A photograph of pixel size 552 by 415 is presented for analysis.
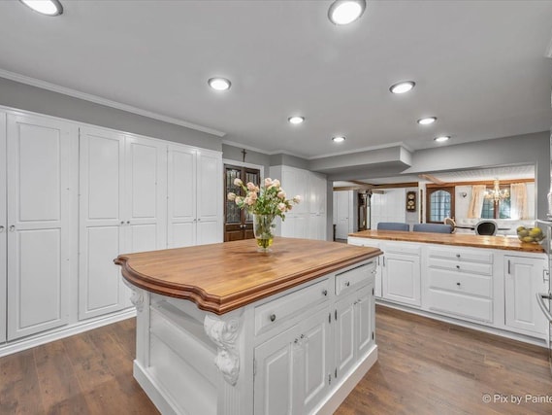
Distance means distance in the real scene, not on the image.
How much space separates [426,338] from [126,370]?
2.78 meters

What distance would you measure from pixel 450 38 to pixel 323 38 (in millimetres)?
853

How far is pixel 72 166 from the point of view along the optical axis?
2.46 meters

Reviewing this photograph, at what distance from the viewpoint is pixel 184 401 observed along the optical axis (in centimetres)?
141

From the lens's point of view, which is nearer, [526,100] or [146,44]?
[146,44]

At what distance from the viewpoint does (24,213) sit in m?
2.20

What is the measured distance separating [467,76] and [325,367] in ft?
8.60

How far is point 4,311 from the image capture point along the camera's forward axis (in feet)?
6.84

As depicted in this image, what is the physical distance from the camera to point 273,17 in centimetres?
155

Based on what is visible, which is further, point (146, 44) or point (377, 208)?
point (377, 208)

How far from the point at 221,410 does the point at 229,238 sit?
3.47m

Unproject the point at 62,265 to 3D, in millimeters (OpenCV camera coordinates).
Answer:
(-2133, 580, 2411)

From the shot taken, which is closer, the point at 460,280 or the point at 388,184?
the point at 460,280

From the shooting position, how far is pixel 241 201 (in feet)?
6.10

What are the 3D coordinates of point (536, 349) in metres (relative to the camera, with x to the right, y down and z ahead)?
(2.43, 1.32, 2.50)

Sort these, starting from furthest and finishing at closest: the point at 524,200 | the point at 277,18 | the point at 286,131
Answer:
1. the point at 524,200
2. the point at 286,131
3. the point at 277,18

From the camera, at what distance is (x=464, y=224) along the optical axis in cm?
959

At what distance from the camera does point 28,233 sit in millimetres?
2220

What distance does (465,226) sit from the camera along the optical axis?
27.9 feet

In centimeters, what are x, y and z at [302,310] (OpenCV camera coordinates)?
(14, 56, 138)

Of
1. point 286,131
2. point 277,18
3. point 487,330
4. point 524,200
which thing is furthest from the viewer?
point 524,200

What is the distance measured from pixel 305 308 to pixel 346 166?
14.1ft

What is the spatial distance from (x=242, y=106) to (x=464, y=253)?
301 cm
